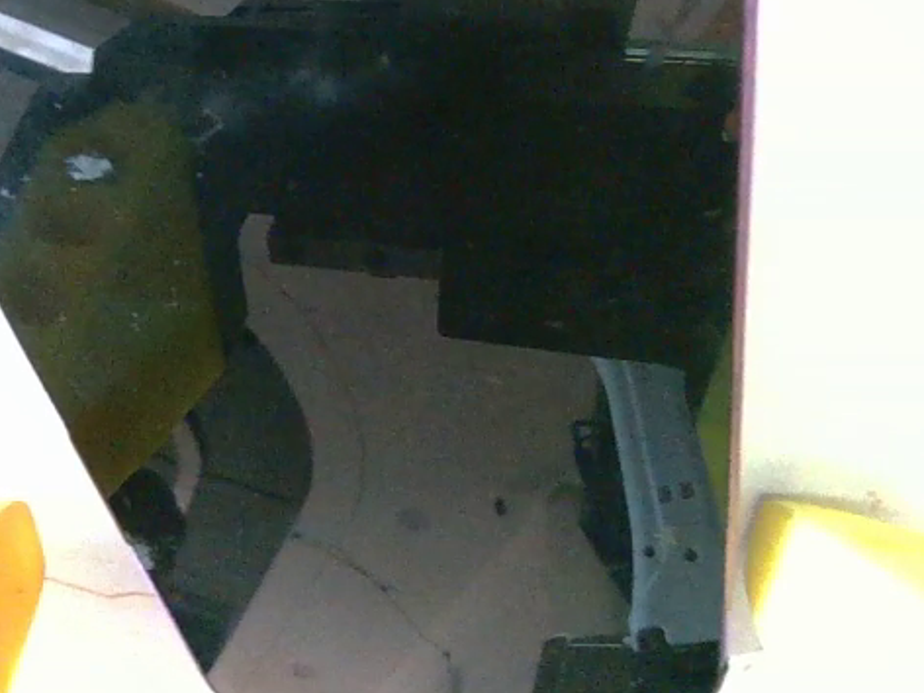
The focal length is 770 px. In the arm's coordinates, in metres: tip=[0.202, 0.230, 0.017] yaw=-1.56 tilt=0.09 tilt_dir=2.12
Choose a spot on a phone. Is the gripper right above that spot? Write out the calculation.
Phone: at (447, 188)
Spot straight below the gripper: (396, 521)
Gap right in the image: about 0.004 m
Gap up in the image: about 0.046 m
Image right, in the arm's axes = (cos(yaw), sin(yaw)) = (cos(-1.56), sin(-1.56)) = (0.011, -1.000)
Image up, in the arm's axes = (-sin(yaw), cos(yaw)) = (1.000, 0.011)
Move = gap right * image right + gap up * image up = 0.004 * (0.011, -1.000) + 0.046 * (1.000, 0.011) = (0.046, -0.003) m
New position = tip + move = (0.202, 0.230) + (0.046, -0.003) = (0.248, 0.227) m
Length of the move = sqrt(0.046^2 + (-0.003)^2) = 0.046 m
Lined up (within 0.02 m)? 0.046 >= 0.02, so no
